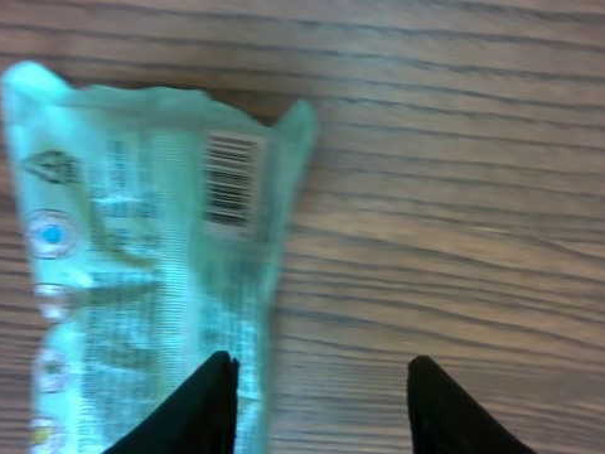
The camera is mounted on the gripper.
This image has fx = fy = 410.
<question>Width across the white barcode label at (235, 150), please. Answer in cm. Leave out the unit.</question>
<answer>1.4</answer>
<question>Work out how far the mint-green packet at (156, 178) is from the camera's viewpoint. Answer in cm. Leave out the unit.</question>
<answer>11.4</answer>
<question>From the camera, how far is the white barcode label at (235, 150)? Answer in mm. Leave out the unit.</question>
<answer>114</answer>
